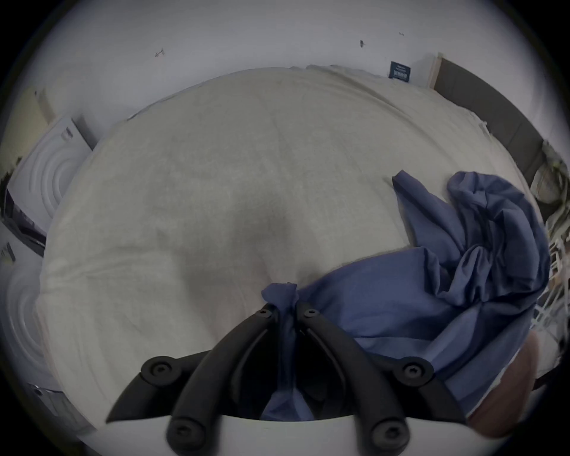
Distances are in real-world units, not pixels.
Question: Please estimate how far the point at (186, 141) lies from the point at (219, 170). No need to be exact. Don't use digits.
Answer: twelve centimetres

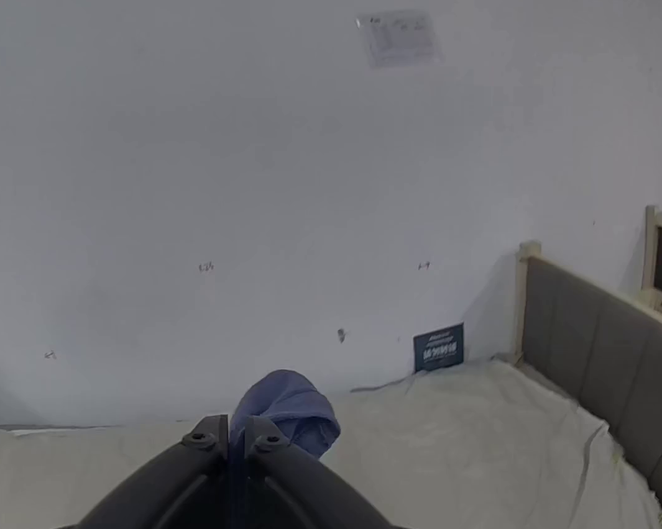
Question: Please estimate how far the point at (59, 17) lies from the point at (198, 299). No need to be exact. Don't use digits.
Answer: ninety-nine centimetres

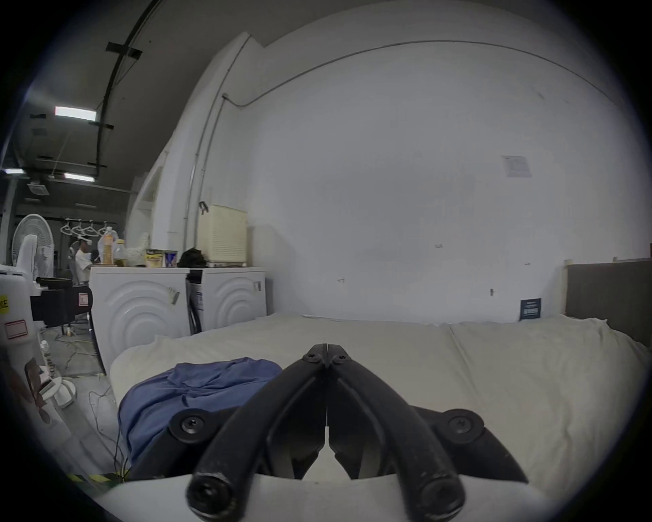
Question: Please estimate how far the point at (476, 371) lies from the point at (341, 369). No need to be exact. Don't use digits.
Answer: sixty-two centimetres

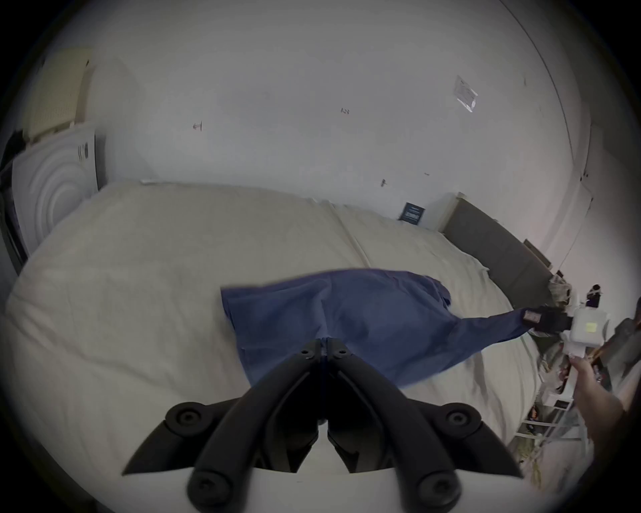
Question: Please estimate how far the point at (280, 189) lies from the point at (471, 296). No need to be exact. Don't use digits.
Answer: ninety-eight centimetres

